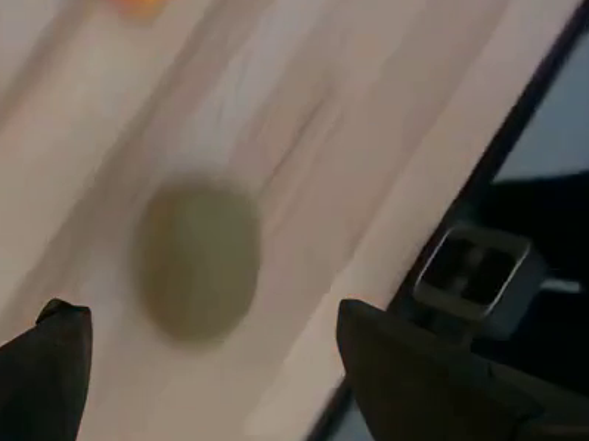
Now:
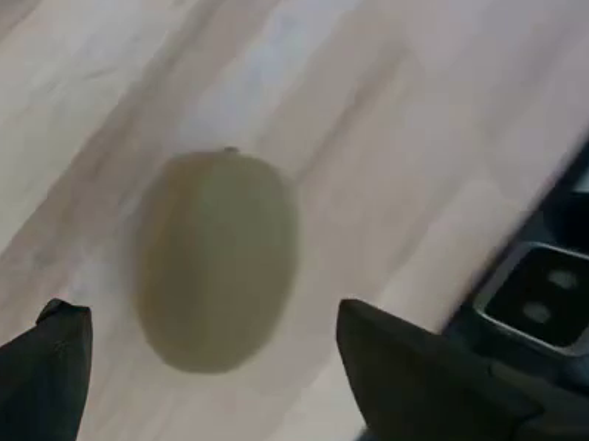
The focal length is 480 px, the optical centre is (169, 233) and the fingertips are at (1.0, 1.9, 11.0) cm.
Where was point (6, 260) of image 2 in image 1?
[39, 266]
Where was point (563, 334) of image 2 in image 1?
[478, 298]
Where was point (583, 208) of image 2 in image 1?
[499, 197]
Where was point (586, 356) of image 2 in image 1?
[495, 315]
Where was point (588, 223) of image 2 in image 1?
[505, 208]
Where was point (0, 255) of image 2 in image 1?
[37, 261]
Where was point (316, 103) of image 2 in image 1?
[271, 133]
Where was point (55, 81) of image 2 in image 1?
[66, 131]
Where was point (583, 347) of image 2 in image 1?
[490, 307]
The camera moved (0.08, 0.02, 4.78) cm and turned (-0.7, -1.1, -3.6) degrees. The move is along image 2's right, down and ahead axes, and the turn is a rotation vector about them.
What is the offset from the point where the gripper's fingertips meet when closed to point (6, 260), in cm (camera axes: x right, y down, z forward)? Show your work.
Match in image 1: (39, 266)
Lens distortion: small
Corrected for the turn = (39, 266) rotated by (0.7, 1.1, 3.6) degrees = (47, 252)
Parallax in x = 47 - 6 = 41 px
Pixels from centre = 47 - 169 = -122 px
Depth = (focal length * move right - pixels from centre * move ahead) / parallax = (480 * 0.08 - (-122) * 4.78) / 41 = (38.4 - (-583.16)) / 41 = 621.56 / 41 = 15.2 cm
Right of the camera = (x - centre x) * depth / focal length = (6 - 169) * 15.2 / 480 = -5.2 cm
Down from the camera = (y - centre y) * depth / focal length = (260 - 233) * 15.2 / 480 = 0.9 cm
Offset = (right, down, depth) - fingertips = (-5.2, 0.9, 15.2) - (1.0, 1.9, 11.0) = (-6.2, -1.0, 4.2) cm
Between the fingers? no
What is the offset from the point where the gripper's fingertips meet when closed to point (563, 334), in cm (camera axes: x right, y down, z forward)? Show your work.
Match in image 1: (478, 298)
Lens distortion: small
Corrected for the turn = (478, 298) rotated by (0.7, 1.1, 3.6) degrees = (486, 313)
Parallax in x = 486 - 563 = -77 px
Pixels from centre = 486 - 169 = 317 px
Depth = (focal length * move right - pixels from centre * move ahead) / parallax = (480 * 0.08 - 317 * 4.78) / (-77) = (38.4 - 1515.26) / (-77) = -1476.86 / (-77) = 19.2 cm
Right of the camera ~ 16.0 cm
Down from the camera ~ 4.1 cm
Offset = (right, down, depth) - fingertips = (16.0, 4.1, 19.2) - (1.0, 1.9, 11.0) = (15.0, 2.2, 8.2) cm
Between the fingers? no
